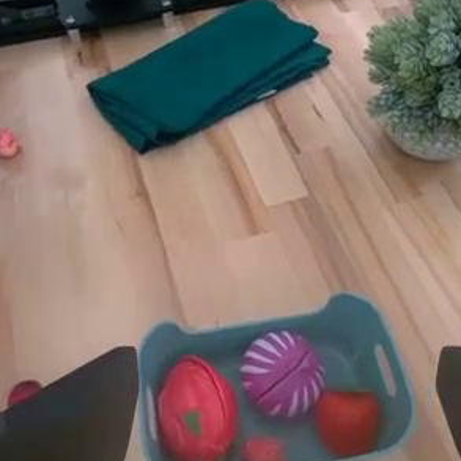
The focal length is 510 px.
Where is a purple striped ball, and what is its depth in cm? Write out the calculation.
Pixel: (280, 365)
Edges: (252, 344), (312, 404)
Span in the image = √((312 - 252)² + (404 - 344)²) = 85 px
True span ≈ 5.3 cm
Distance = focal length · true span / span in the image = 510 · 5.3 / 85 = 31.8 cm
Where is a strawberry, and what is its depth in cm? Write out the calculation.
Pixel: (348, 408)
Edges: (348, 390), (348, 455)
Span in the image = 455 - 390 = 65 px
True span ≈ 4.0 cm
Distance = focal length · true span / span in the image = 510 · 4.0 / 65 = 31.4 cm
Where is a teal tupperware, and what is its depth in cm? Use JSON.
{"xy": [343, 328], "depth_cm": 34.6}
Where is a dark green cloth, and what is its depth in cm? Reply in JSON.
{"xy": [254, 51], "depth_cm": 53.1}
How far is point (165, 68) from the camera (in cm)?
51.8
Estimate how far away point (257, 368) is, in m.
0.323
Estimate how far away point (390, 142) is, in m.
0.485
